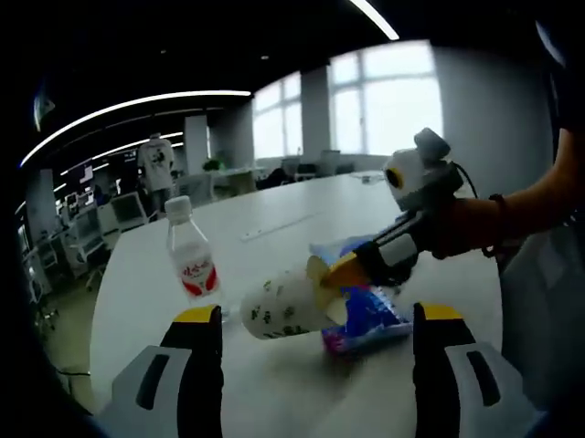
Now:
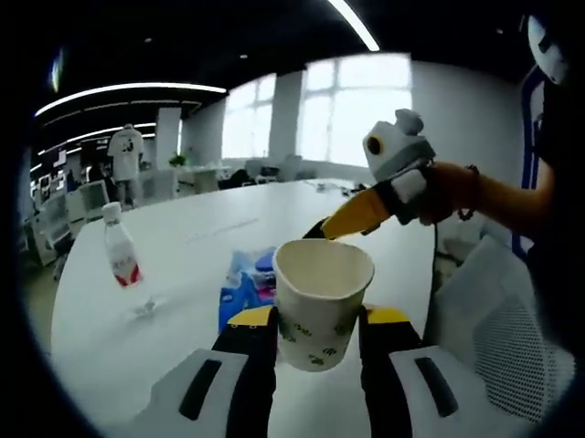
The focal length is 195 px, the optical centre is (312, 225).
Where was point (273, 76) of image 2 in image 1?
[297, 74]
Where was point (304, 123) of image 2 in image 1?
[336, 118]
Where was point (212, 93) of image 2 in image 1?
[237, 97]
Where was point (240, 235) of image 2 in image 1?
[307, 230]
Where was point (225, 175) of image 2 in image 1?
[262, 176]
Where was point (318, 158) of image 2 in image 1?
[355, 151]
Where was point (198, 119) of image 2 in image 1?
[226, 124]
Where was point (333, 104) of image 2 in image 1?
[363, 96]
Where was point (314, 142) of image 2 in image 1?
[349, 136]
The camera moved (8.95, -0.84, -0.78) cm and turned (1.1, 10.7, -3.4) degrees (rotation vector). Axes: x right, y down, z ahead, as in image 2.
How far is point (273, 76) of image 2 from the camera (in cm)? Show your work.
Match in image 1: (297, 74)
Lens distortion: too large to triangulate
Depth by eye ≈ 283.1 cm
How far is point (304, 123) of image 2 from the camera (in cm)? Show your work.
Match in image 1: (336, 118)
Lens distortion: too large to triangulate
Depth by eye ≈ 279.2 cm
